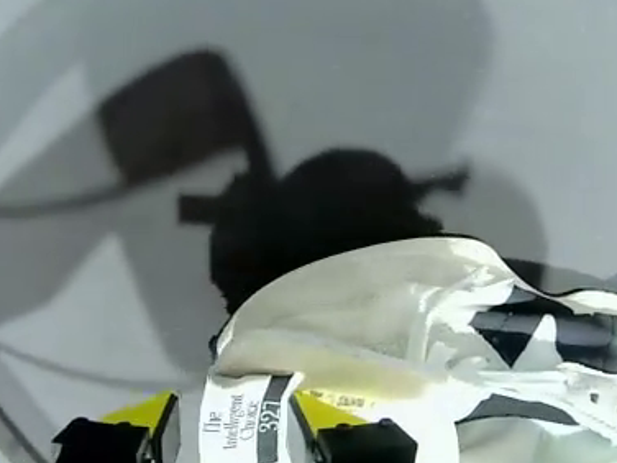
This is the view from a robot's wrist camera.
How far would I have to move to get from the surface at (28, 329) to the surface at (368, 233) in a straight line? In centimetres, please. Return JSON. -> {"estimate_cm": 26.5}
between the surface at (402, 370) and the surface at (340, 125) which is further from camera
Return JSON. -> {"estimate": "surface at (340, 125)"}
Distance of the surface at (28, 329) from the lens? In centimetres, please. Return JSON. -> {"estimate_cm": 20.4}
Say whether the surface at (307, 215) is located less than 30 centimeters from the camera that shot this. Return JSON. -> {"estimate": true}
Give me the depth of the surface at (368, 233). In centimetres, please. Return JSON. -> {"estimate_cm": 17.4}
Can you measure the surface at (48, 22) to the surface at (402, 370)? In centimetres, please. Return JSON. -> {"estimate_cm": 30.8}
